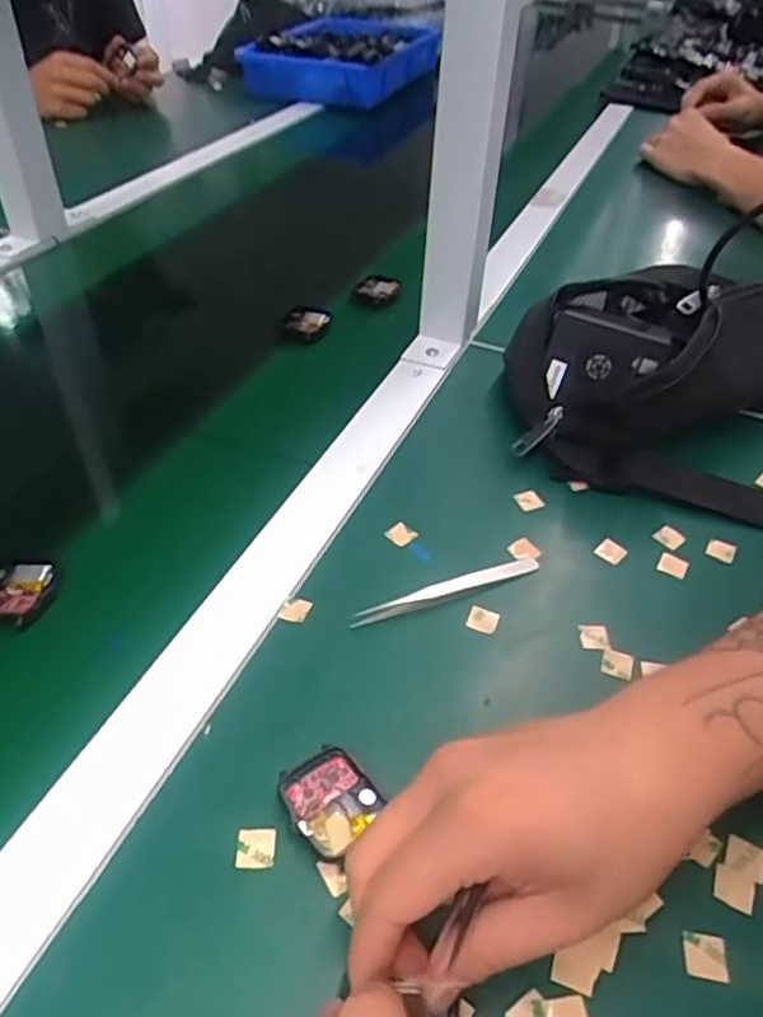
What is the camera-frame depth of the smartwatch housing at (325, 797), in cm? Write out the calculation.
Edges: (281, 774), (346, 853)
Physical span across the line of sight ~ 4.4 cm
Span in pixels = sqrt((346 - 281)**2 + (853 - 774)**2) = 102 px
Focal length ~ 720 px
Distance = focal length * physical span / span in pixels = 720 * 4.4 / 102 = 31.1 cm
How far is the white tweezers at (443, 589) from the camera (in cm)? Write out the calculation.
Edges: (349, 623), (536, 560)
Physical span across the line of sight ~ 11.0 cm
Span in pixels = sqrt((536 - 349)**2 + (623 - 560)**2) = 197 px
Distance = focal length * physical span / span in pixels = 720 * 11.0 / 197 = 40.2 cm
